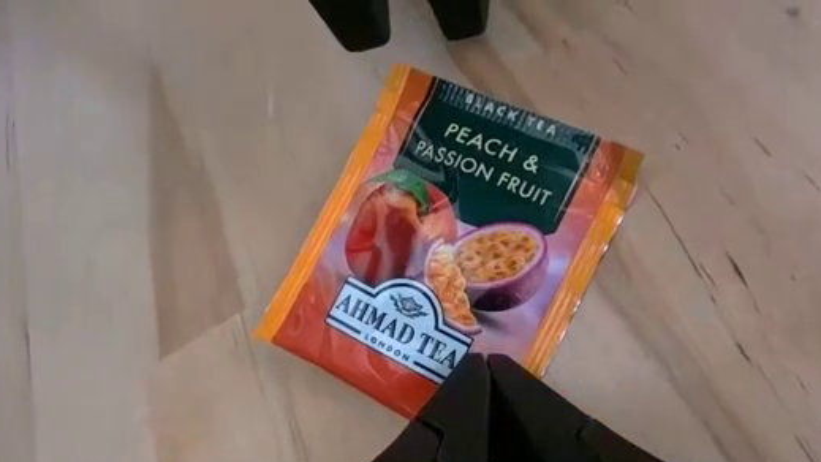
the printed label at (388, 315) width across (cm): 1.6
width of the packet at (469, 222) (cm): 5.9
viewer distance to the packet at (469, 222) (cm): 10.7
